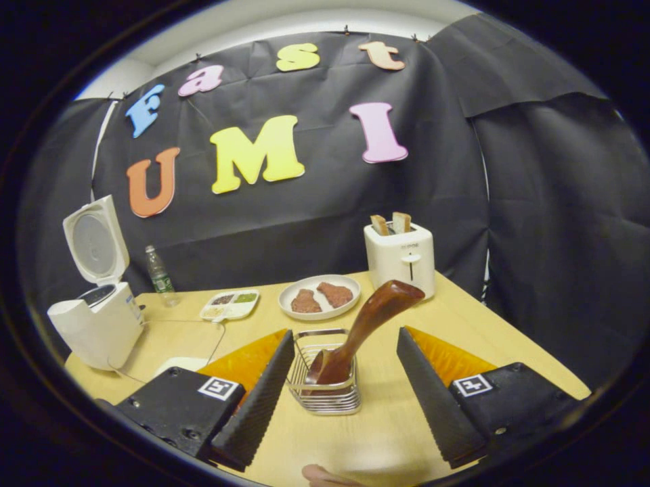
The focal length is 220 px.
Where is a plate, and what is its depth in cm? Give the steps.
Position in the image: (335, 279)
Edge pixels: (279, 304), (360, 291)
Span in pixels = √((360 − 279)² + (304 − 291)²) = 82 px
Physical span ≈ 20.3 cm
Depth = focal length × physical span / span in pixels = 220 × 20.3 / 82 = 54.5 cm
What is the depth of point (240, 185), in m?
0.69
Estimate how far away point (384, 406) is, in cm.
18.9
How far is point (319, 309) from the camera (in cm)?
46.5
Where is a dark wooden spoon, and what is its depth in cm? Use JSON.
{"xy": [398, 295], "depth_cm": 15.1}
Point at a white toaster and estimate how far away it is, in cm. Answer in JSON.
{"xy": [398, 252], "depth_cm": 39.8}
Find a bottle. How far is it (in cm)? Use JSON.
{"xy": [158, 272], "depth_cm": 48.8}
